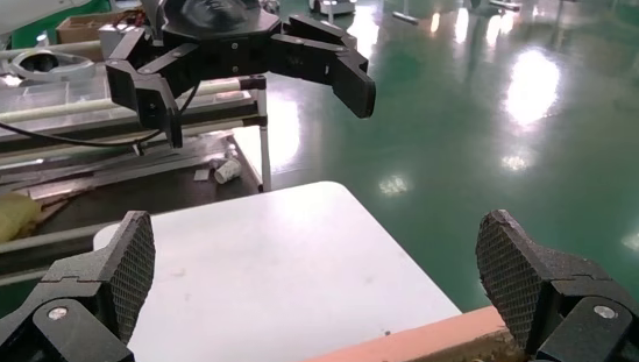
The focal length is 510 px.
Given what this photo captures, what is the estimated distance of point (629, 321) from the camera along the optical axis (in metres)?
0.099

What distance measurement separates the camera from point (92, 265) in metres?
0.113

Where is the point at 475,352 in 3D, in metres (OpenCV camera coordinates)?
(0.133, 0.148, 0.442)

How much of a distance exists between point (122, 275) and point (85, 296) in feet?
0.052

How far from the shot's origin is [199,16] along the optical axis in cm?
30.0

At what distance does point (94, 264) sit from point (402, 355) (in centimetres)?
36.4

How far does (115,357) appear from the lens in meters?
0.083

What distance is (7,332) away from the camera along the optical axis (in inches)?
3.51

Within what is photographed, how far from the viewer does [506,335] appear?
457mm

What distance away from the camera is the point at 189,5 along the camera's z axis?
0.300 meters

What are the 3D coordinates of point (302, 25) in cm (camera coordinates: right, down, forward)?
(-1.2, -10.2, 33.6)

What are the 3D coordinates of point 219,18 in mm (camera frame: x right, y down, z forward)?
(-60, -97, 303)

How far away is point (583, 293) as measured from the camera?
4.27 inches

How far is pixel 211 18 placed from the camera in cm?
30.1
